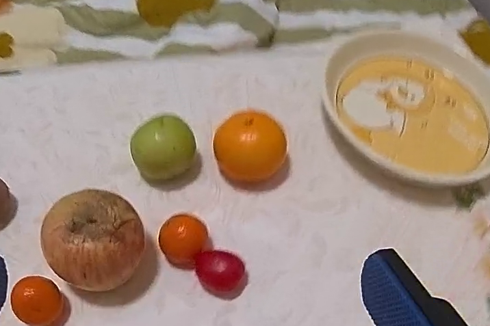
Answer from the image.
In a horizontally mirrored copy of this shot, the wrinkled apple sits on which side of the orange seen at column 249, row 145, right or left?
Right

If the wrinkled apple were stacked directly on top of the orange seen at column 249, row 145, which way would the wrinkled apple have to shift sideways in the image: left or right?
Right

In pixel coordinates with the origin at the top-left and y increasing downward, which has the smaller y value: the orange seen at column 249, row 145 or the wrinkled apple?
The orange

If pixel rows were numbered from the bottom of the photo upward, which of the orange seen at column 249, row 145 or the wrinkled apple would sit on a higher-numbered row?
The orange

